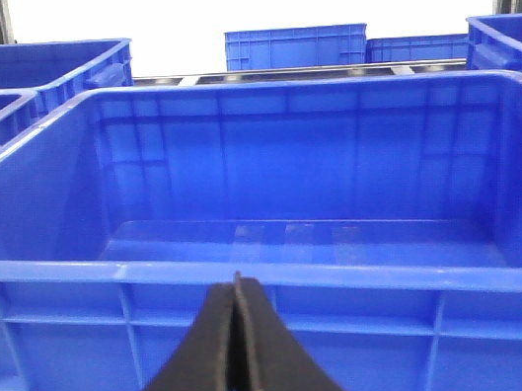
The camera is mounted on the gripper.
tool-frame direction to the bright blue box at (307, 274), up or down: down
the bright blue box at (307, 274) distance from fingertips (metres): 0.10
